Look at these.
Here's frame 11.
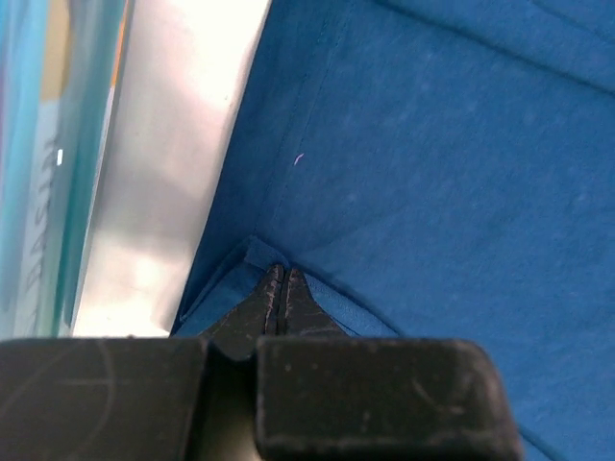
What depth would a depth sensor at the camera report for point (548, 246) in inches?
6.3 inches
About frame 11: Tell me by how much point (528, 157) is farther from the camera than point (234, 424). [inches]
3.4 inches
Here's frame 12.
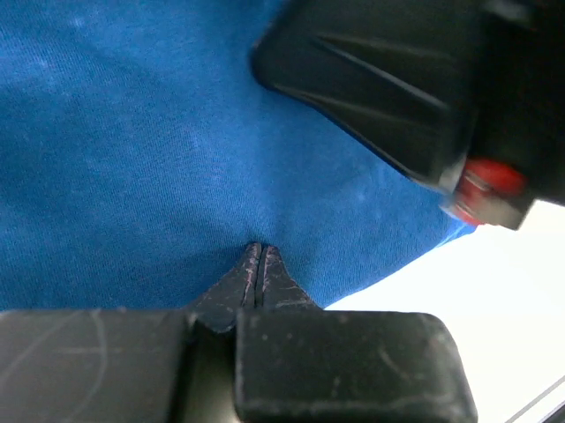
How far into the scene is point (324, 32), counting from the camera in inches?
3.8 inches
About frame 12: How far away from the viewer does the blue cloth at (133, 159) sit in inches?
4.6 inches
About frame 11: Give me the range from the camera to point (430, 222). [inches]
6.1 inches
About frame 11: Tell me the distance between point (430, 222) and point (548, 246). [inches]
2.1 inches
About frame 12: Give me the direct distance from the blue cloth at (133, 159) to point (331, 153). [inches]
3.0 inches
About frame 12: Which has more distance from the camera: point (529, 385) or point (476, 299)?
point (529, 385)
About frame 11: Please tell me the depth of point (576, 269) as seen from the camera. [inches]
6.4 inches
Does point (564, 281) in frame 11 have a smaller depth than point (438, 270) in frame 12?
yep
